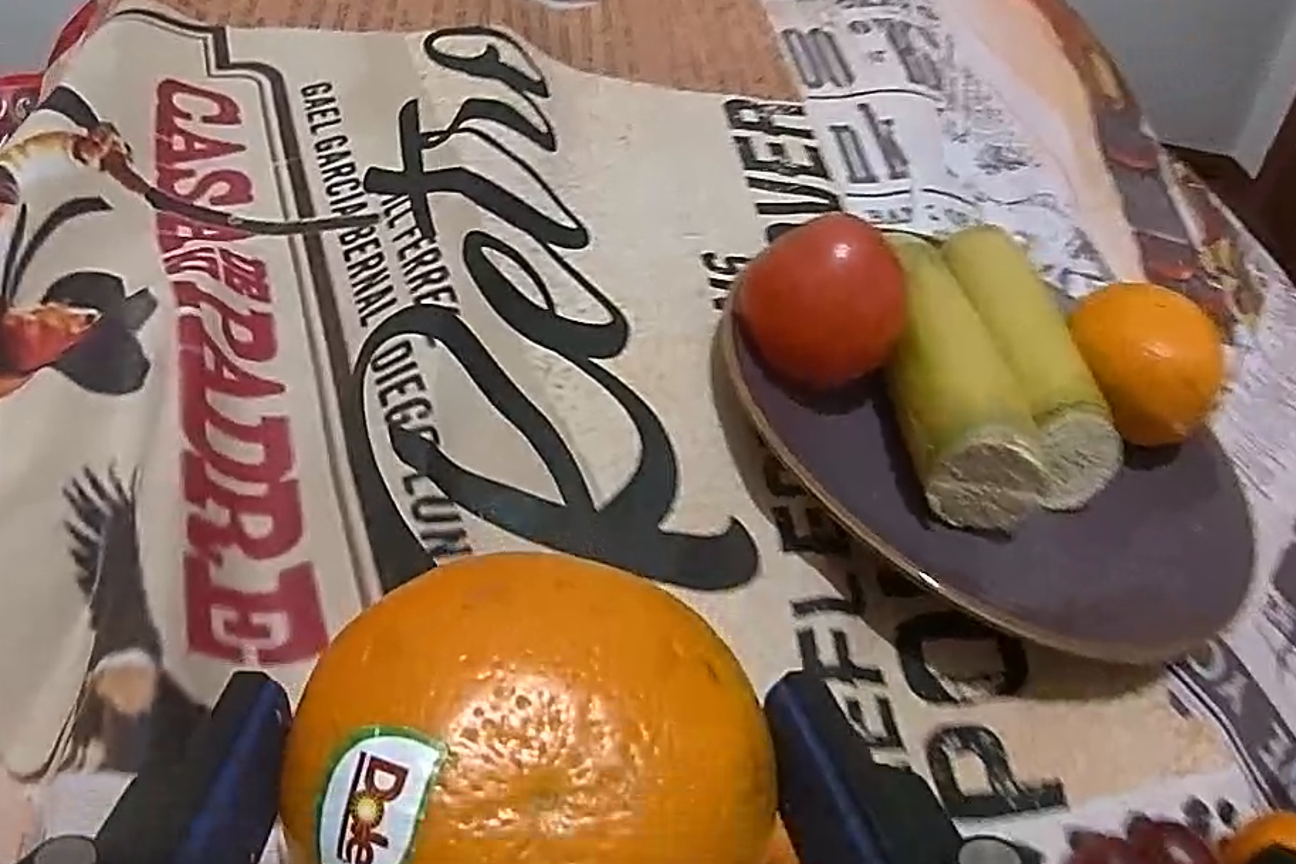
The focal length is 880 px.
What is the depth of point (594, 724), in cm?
9.5
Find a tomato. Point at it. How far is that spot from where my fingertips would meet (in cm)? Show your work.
Where the fingertips would meet: at (530, 687), depth ≈ 13.1 cm
Tomato: at (816, 298), depth ≈ 22.3 cm
Ahead = object depth − fingertip depth = 22.3 − 13.1 = 9.2 cm
Right of the fingertips ≈ 7.7 cm
Down from the fingertips ≈ -7.8 cm
Distance = √(ahead² + right² + down²) = √(9.2² + 7.7² + (-7.8)²) = 14.3 cm
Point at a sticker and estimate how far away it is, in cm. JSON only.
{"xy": [375, 790], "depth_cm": 9.2}
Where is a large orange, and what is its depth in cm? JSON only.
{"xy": [525, 803], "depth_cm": 9.0}
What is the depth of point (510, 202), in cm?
29.1
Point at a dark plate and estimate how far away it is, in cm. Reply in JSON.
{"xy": [1149, 573], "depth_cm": 21.2}
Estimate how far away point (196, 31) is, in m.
0.33
